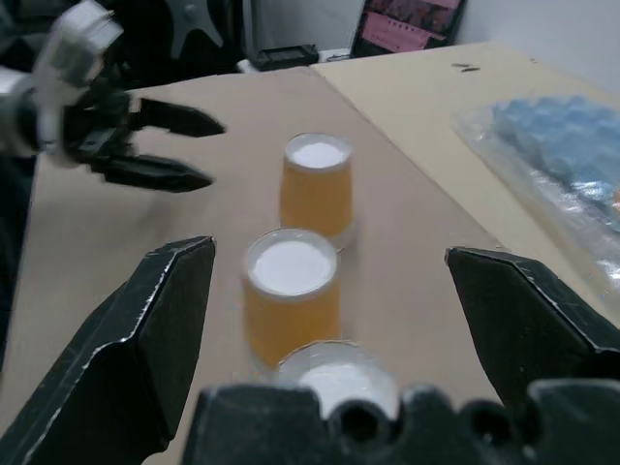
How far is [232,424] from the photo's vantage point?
1.92 inches

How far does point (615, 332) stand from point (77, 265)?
1.163ft

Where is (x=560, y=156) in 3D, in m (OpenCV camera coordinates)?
(0.273, -0.081, 0.404)

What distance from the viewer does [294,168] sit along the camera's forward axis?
11.11 inches

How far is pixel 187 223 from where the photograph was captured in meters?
0.357

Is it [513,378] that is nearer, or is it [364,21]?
[513,378]

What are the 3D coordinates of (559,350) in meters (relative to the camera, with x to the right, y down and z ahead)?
(0.043, 0.020, 0.064)

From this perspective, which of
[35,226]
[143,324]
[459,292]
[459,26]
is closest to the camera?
[143,324]

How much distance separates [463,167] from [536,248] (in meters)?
0.140

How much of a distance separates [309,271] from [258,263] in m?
0.029

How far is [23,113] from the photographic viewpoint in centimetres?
27.6

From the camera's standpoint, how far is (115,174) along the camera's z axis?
29.5 centimetres

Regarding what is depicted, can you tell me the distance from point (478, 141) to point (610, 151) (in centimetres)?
13.4

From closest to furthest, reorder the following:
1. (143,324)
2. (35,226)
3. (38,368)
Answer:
1. (143,324)
2. (38,368)
3. (35,226)

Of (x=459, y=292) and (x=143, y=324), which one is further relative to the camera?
(x=459, y=292)

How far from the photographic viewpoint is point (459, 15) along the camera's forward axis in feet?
2.607

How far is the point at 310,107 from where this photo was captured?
0.578m

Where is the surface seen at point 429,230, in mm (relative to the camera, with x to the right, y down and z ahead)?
(118, -2, 363)

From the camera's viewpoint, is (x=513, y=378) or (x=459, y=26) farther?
(x=459, y=26)

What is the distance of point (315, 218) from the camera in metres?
0.296

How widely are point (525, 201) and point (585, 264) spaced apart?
0.093 metres

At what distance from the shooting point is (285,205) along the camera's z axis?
0.980 feet

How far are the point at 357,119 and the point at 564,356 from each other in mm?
512
